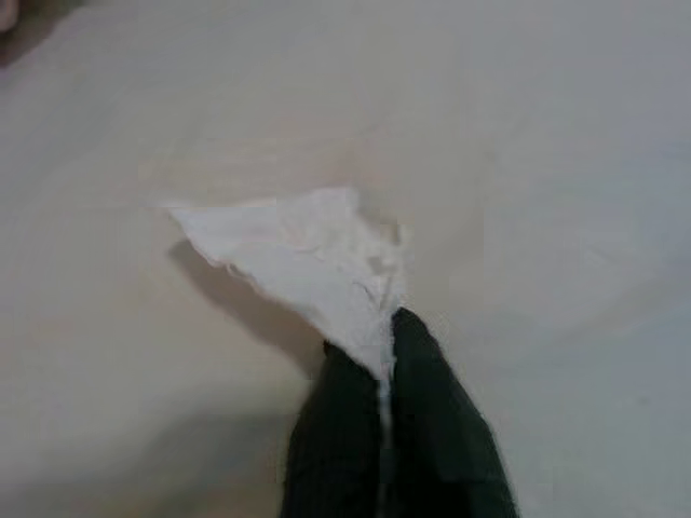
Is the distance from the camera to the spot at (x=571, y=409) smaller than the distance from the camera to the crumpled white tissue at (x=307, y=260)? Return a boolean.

true

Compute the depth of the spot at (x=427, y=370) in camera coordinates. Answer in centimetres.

around 7.2 centimetres

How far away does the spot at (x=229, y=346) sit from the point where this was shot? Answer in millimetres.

around 107 millimetres

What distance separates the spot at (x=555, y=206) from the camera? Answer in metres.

around 0.120 metres

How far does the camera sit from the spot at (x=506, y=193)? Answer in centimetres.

around 12.5 centimetres

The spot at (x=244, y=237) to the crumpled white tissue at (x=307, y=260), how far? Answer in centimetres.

around 2.1 centimetres

